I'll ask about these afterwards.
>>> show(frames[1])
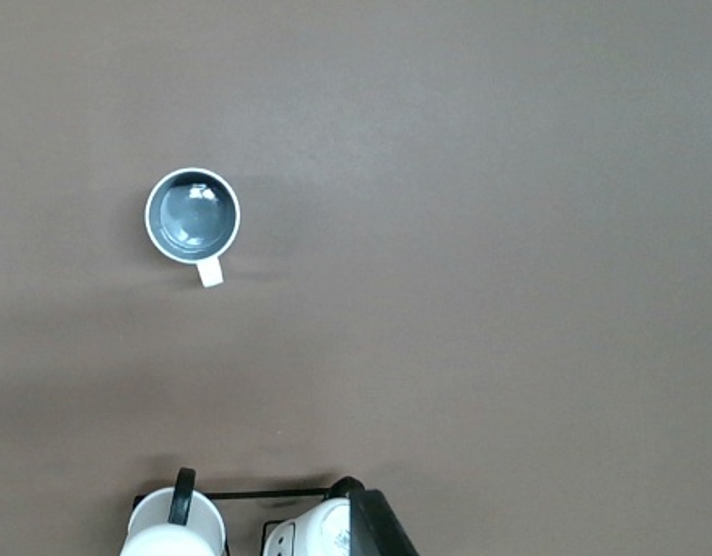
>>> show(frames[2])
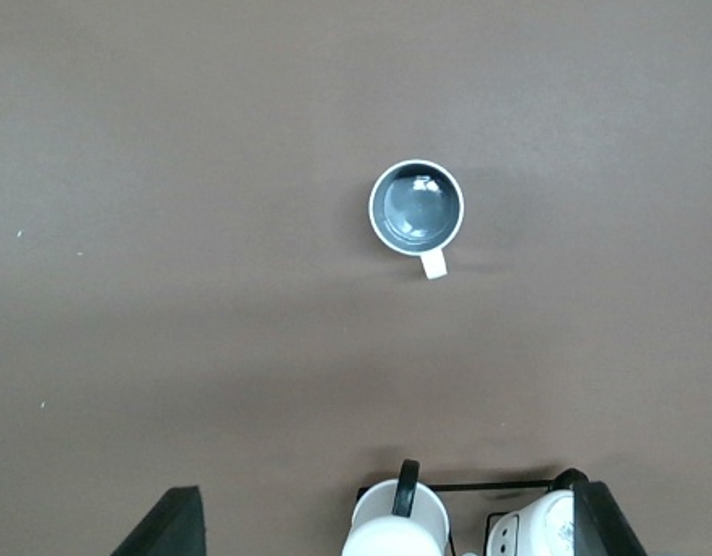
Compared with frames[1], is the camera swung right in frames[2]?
no

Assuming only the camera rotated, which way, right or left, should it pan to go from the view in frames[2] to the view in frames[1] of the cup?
right

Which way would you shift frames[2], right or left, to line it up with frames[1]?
left

